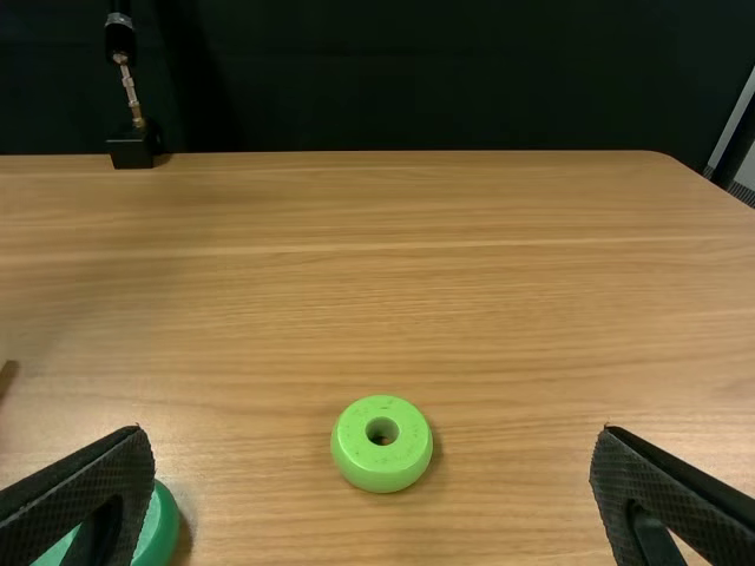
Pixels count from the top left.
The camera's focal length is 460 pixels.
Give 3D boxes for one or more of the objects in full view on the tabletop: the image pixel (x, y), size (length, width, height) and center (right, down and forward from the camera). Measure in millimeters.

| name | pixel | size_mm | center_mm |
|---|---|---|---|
| teal green round object | [381, 443] | [50, 49, 22] | [1, 88, 242] |

